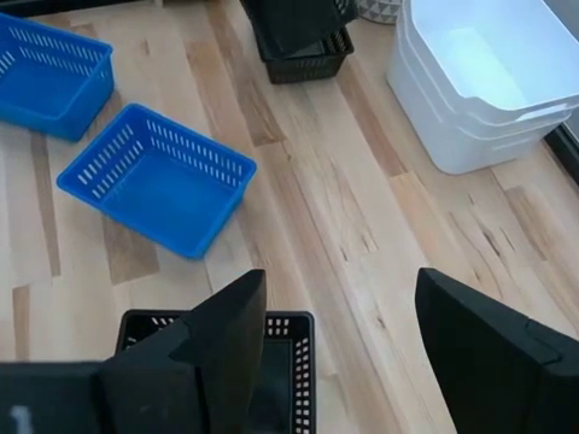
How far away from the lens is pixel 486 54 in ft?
1.593

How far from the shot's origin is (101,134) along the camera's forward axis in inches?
15.63

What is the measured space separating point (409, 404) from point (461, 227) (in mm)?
197

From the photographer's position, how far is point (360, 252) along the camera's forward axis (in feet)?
1.352

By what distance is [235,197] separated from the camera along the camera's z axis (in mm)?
373

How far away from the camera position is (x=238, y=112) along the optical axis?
489 millimetres

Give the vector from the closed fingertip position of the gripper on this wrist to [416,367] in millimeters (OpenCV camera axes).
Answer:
(104, 123, 255)

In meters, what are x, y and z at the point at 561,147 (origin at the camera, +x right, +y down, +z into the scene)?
(0.339, -0.087, 0.469)

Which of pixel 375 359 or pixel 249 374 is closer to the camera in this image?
pixel 249 374

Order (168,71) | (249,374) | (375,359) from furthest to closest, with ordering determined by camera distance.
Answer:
1. (168,71)
2. (375,359)
3. (249,374)

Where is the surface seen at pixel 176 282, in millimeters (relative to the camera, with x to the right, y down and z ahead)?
(-110, 65, 392)

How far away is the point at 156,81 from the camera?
508 mm

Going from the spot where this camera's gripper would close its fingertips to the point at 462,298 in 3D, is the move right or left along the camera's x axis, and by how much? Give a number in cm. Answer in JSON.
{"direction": "right", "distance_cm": 2.1}

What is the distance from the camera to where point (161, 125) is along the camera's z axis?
0.419m

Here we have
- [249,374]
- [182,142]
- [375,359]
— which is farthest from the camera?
[182,142]

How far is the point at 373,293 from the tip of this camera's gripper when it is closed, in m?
0.299

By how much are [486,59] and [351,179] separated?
237 mm

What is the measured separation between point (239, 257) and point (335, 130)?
198 mm

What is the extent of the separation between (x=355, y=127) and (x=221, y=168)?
17.9 cm

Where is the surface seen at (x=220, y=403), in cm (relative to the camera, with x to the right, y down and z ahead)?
(-1.2, 3.3, 7.0)

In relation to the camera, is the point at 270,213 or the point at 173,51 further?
the point at 173,51

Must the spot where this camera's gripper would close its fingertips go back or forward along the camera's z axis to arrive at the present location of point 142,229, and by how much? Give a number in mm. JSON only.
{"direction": "forward", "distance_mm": 249}

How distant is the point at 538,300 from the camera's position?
395 mm

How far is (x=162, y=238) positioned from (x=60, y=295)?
0.409 ft

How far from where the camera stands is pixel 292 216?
428mm

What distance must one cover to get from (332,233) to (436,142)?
0.525 ft
